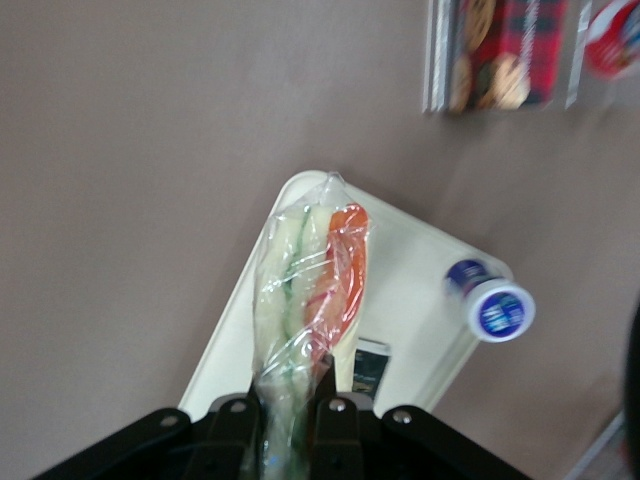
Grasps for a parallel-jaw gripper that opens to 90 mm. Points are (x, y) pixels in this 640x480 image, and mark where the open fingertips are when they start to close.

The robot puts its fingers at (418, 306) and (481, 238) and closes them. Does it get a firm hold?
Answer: No

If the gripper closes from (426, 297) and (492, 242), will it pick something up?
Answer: No

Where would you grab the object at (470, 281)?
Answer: [[456, 327], [520, 272]]

